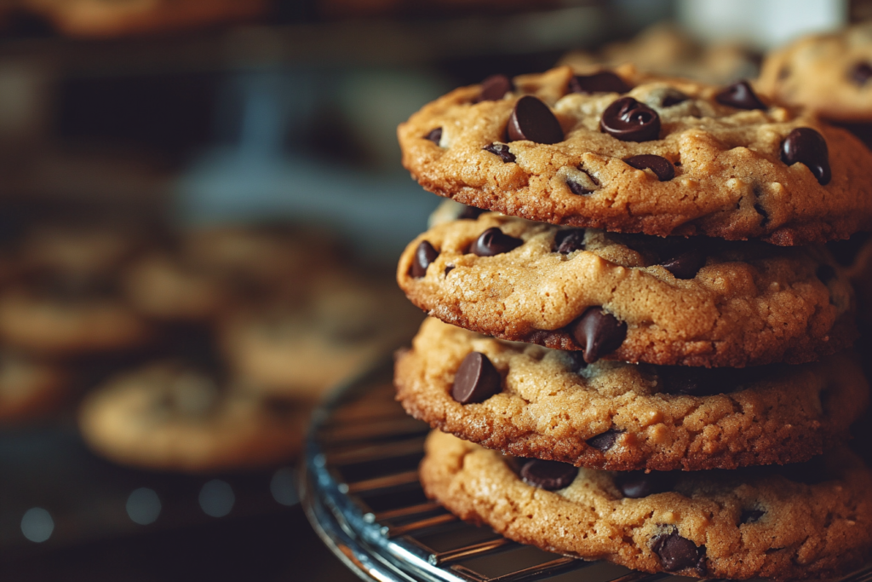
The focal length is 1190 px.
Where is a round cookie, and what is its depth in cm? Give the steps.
Pixel: (630, 290)
Opposite edges: (400, 268), (850, 314)
Size in the image = sqrt((850 - 400)^2 + (314 - 268)^2) = 452 px
Actual size ≈ 7.7 cm
Distance from the camera = focal length * actual size / size in the image = 1190 * 7.7 / 452 = 20.3 cm
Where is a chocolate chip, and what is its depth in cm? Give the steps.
Pixel: (598, 83)
Opposite edges: (570, 83), (630, 87)
Size in the image = sqrt((630 - 570)^2 + (87 - 83)^2) = 60 px
Actual size ≈ 1.2 cm
Distance from the camera = focal length * actual size / size in the image = 1190 * 1.2 / 60 = 23.8 cm
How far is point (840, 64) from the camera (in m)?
0.26
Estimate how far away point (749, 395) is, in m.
0.21
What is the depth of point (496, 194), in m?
0.20
